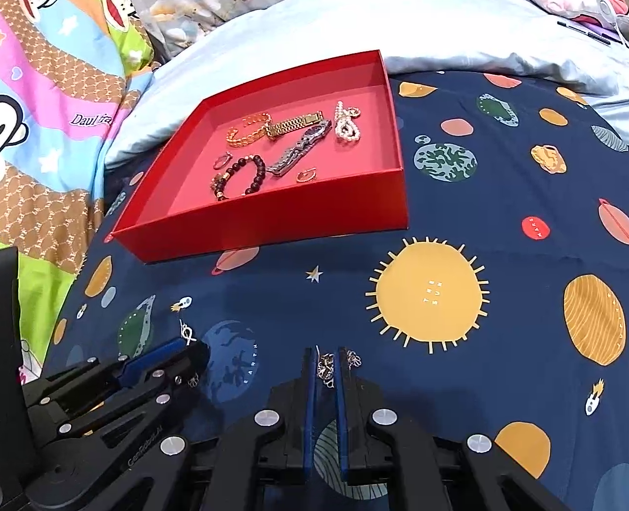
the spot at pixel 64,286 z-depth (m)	0.35
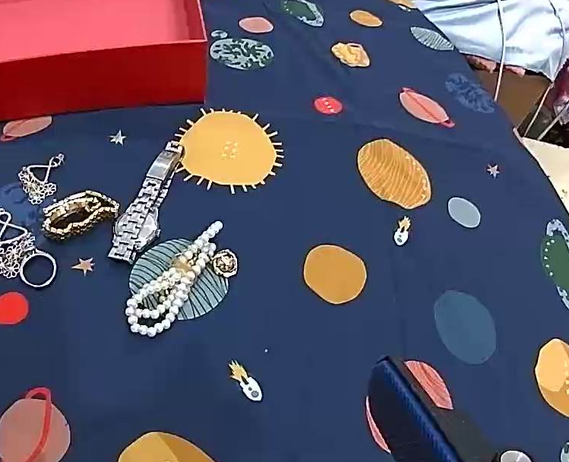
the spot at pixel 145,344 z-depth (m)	0.21
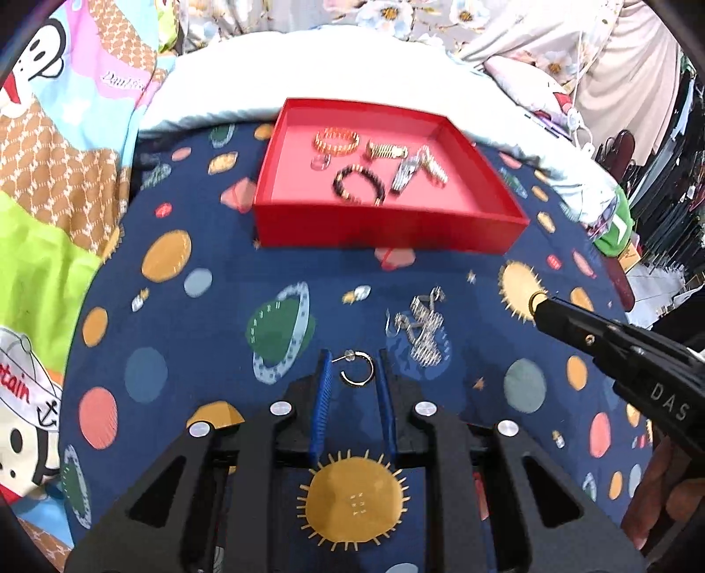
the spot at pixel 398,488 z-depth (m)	0.14
